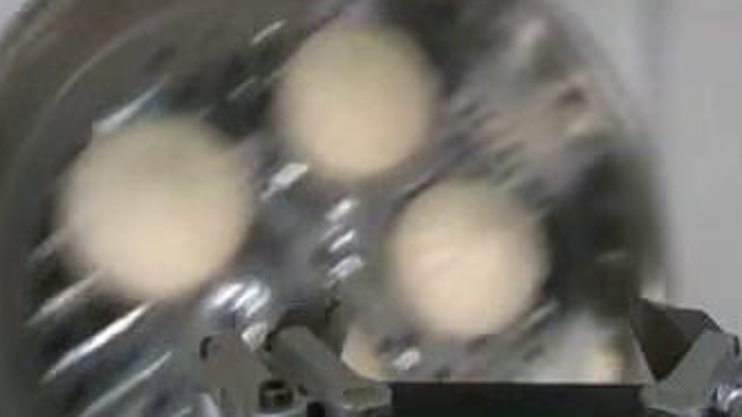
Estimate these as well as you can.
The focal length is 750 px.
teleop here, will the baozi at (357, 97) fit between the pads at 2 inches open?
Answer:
no
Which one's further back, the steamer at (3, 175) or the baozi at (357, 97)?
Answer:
the baozi
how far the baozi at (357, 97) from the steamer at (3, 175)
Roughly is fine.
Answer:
0.15 metres
